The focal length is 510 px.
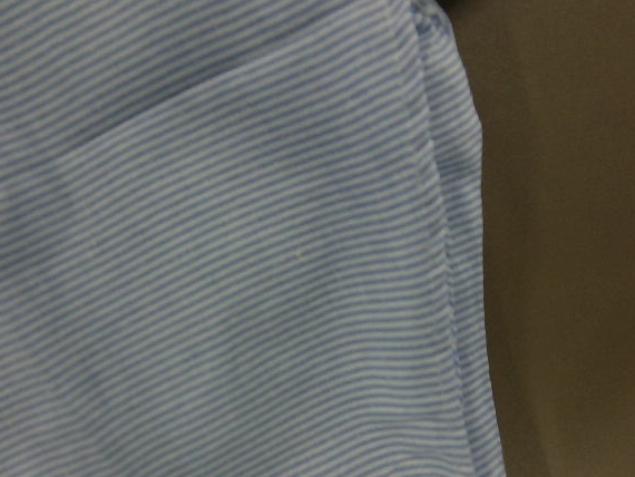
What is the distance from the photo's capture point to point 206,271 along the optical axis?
0.14 m

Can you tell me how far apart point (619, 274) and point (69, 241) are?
156 mm

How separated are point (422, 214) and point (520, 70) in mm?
56

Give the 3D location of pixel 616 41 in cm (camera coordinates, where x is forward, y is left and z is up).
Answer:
(15.1, -8.8, 5.8)

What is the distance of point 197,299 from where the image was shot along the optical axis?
135mm

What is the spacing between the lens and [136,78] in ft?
0.43

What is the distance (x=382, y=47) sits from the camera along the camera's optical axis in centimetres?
12.6

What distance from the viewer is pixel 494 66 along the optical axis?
5.84 inches

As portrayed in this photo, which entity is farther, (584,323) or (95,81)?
(584,323)

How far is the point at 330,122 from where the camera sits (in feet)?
0.43

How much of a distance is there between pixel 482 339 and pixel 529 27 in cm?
9.1

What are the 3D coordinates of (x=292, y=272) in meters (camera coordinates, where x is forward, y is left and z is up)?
(0.137, 0.007, -0.009)

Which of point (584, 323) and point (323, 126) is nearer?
point (323, 126)

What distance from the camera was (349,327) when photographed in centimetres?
14.0

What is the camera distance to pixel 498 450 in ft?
0.49

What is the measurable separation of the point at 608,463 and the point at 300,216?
120 mm

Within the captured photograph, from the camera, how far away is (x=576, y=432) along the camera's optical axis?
15.4 cm

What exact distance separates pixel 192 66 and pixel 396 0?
0.05m

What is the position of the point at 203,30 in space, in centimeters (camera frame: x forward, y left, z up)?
(12.9, 2.9, 5.2)

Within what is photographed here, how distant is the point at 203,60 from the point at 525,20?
0.09m
